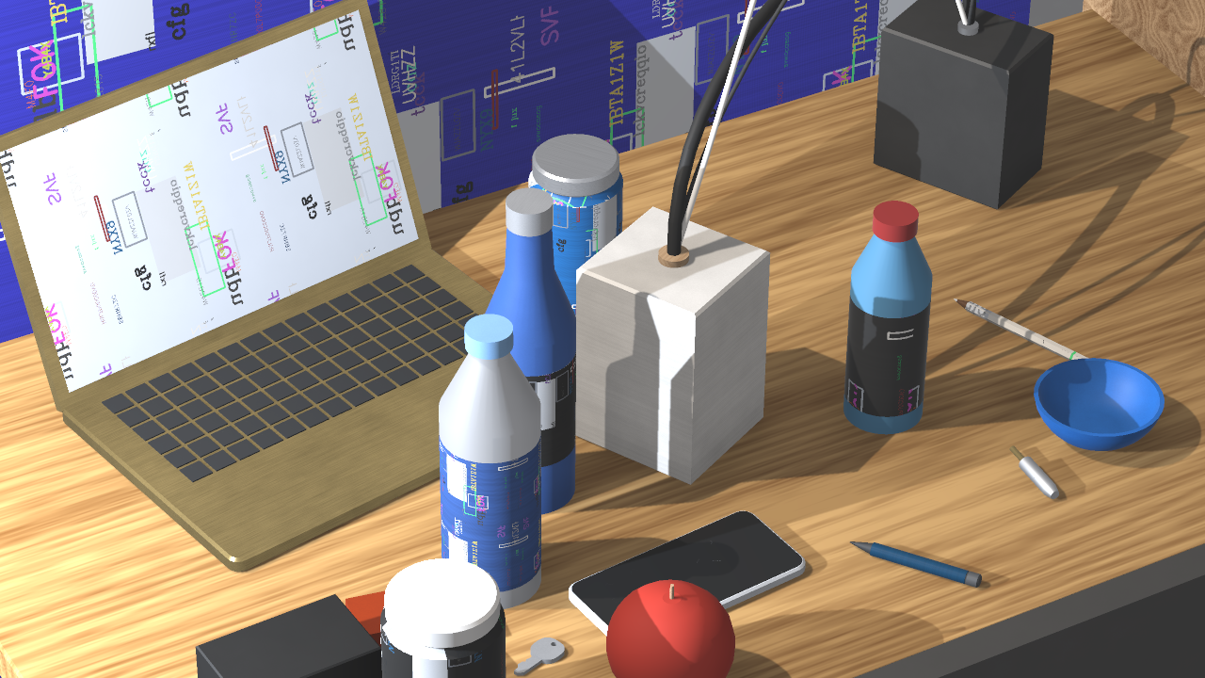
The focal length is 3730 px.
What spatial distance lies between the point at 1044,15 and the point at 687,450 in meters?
2.20

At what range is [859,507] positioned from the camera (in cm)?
247.7

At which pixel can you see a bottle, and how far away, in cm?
(492, 463), 231.8 cm

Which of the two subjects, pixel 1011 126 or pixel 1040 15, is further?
pixel 1040 15

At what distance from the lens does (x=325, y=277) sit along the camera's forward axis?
8.678 ft

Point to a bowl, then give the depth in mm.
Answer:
(1098, 403), 2561 mm

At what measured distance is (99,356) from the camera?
8.354 feet

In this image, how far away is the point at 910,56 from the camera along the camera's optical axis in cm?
273.3

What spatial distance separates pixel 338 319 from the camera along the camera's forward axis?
2620 mm

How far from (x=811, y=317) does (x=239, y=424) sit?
42.1 centimetres

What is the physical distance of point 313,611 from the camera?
2296 millimetres

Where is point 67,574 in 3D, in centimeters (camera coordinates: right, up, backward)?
(-34.7, -15.3, -241.3)

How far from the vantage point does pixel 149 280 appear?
256.2 centimetres

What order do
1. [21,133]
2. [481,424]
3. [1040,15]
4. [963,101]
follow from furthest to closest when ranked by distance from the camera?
[1040,15] > [963,101] > [21,133] > [481,424]

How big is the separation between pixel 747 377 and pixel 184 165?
1.366 feet

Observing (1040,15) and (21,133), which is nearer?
(21,133)

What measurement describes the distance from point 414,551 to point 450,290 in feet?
0.91

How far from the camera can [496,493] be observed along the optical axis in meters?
2.33

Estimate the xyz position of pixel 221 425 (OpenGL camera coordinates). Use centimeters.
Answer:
(-25.8, -5.8, -252.1)
